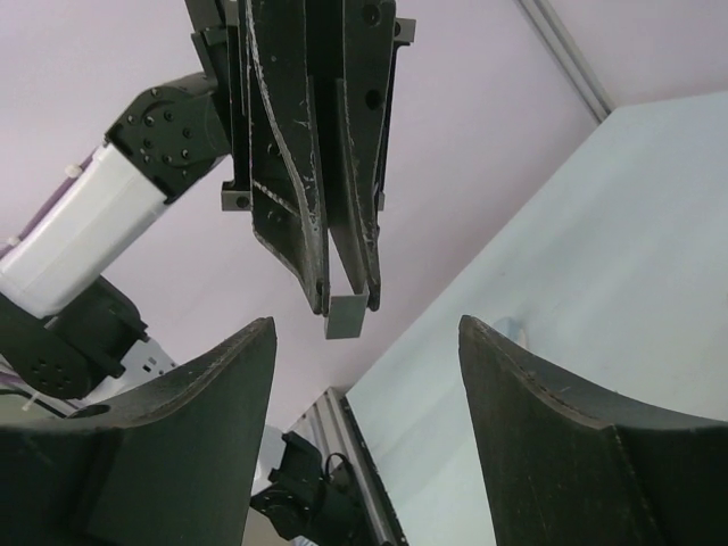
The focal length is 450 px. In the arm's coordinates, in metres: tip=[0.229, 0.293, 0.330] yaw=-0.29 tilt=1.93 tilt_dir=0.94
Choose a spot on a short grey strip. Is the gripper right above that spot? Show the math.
Short grey strip: at (347, 319)
Where the gripper would land: (365, 326)
Offset right in the picture ≈ -0.005 m
Offset up in the picture ≈ 0.005 m
Picture right, in the arm's axes = (cos(yaw), sin(yaw)) = (cos(-0.29), sin(-0.29)) = (0.958, -0.286)
Picture up, in the arm's axes = (-sin(yaw), cos(yaw)) = (0.286, 0.958)
Move = offset right × picture right + offset up × picture up = -0.005 × (0.958, -0.286) + 0.005 × (0.286, 0.958) = (-0.003, 0.006) m
Target = tip + move = (0.229, 0.293) + (-0.003, 0.006) = (0.226, 0.299) m
Length of the move = √((-0.003)² + 0.006²) = 0.007 m
Lined up (within 0.02 m)? 0.007 < 0.02, so yes
